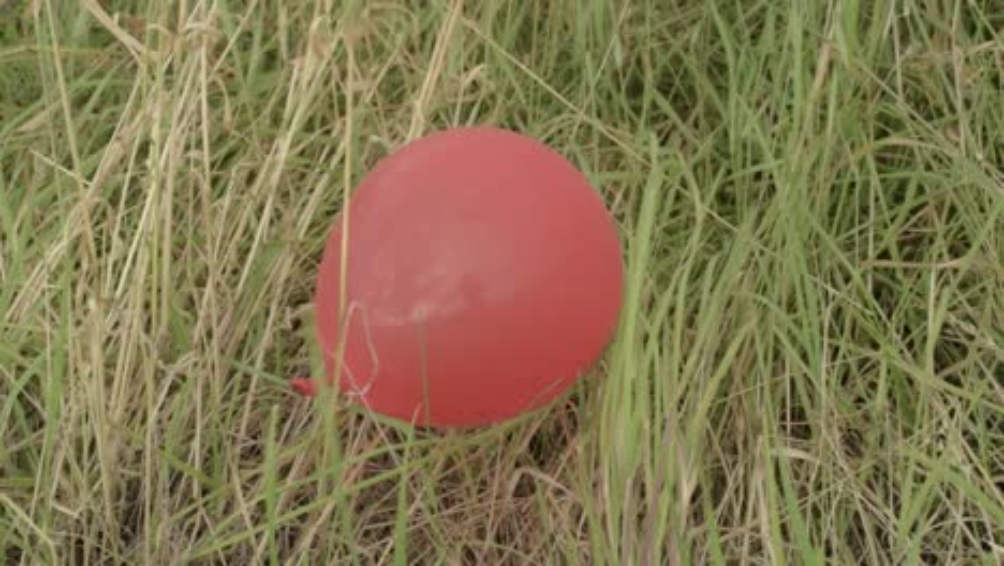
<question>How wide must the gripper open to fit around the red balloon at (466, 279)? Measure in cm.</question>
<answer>21.3 cm</answer>
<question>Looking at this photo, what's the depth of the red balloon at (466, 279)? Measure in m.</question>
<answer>1.674 m</answer>
